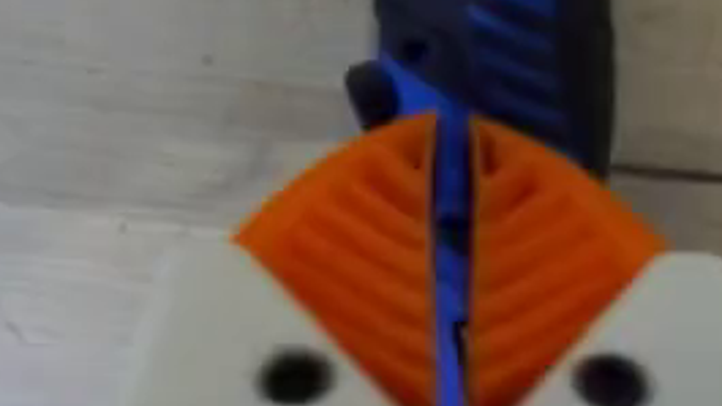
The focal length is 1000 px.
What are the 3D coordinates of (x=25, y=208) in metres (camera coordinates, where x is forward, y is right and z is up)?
(0.296, -0.096, -0.001)

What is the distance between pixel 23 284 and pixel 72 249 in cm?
2.3

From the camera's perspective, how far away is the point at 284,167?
27.7 centimetres

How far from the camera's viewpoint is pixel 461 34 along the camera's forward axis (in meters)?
0.197

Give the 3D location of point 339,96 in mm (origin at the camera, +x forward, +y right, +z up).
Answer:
(261, -6, 28)

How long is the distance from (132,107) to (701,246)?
0.161 meters

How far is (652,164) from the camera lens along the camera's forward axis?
10.29 inches

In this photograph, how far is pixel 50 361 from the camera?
32.9 centimetres

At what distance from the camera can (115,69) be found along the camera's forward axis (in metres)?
0.266

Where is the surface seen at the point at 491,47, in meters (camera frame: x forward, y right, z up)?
(0.195, 0.026, 0.031)

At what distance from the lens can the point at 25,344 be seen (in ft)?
1.071

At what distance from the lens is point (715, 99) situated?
0.814 feet

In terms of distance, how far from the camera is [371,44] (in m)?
0.252

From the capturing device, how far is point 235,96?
0.872 ft

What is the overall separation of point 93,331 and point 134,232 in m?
0.043
